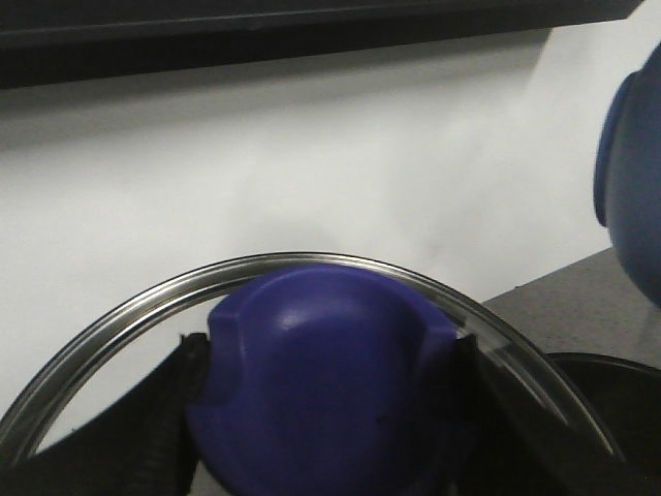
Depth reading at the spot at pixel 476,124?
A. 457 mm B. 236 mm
A
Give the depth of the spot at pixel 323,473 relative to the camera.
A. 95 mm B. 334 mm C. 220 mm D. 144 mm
A
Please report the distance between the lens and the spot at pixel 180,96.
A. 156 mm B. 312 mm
B
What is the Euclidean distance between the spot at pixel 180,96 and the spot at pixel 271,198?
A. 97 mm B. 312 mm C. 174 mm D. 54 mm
A
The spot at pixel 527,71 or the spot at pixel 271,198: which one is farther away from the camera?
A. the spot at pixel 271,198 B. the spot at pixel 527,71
B
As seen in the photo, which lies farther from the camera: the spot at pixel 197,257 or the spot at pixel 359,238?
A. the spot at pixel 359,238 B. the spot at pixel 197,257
A
